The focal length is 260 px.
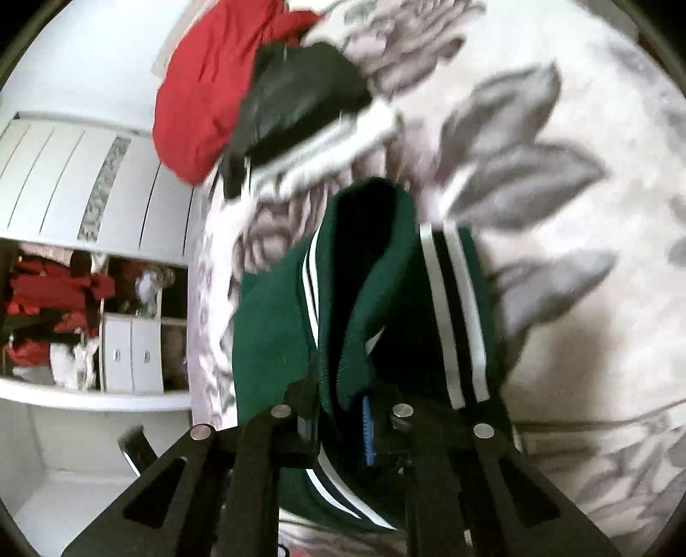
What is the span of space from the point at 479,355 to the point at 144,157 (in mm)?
1891

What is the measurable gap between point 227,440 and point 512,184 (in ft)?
0.845

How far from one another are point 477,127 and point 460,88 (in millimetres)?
74

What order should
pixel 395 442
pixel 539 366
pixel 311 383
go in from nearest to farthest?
pixel 395 442, pixel 311 383, pixel 539 366

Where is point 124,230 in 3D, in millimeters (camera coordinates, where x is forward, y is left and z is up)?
(1107, 1236, 341)

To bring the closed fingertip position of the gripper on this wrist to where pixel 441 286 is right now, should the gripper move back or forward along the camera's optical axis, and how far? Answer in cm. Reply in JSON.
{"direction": "forward", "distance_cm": 4.1}

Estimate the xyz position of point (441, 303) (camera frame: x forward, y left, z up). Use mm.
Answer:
(169, -69, -9)

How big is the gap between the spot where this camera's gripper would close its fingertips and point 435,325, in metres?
0.076

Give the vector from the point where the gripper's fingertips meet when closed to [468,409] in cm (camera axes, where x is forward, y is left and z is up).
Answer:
(2.0, -8.6, -4.5)

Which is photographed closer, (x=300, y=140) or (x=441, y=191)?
(x=441, y=191)

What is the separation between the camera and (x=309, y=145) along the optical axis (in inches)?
13.10

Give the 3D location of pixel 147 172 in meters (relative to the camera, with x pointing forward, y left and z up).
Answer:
(1.189, 1.198, 0.733)

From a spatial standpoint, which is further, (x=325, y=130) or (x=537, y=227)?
(x=325, y=130)

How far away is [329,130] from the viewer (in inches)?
12.73

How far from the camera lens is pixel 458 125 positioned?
0.720 feet

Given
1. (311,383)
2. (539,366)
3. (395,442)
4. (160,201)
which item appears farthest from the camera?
(160,201)

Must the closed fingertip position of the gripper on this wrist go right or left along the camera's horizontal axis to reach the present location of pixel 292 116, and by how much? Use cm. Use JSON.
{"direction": "left", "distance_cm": 6.5}

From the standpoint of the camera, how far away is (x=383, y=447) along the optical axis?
62mm

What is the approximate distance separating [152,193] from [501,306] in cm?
175.6

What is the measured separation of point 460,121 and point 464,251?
167 mm

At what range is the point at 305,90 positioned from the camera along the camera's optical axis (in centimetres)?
28.9

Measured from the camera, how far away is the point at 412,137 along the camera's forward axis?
0.845 ft

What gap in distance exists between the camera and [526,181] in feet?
0.558

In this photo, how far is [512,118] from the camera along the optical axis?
17.7cm

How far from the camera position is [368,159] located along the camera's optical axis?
0.297 meters

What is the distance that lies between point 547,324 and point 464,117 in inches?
8.79
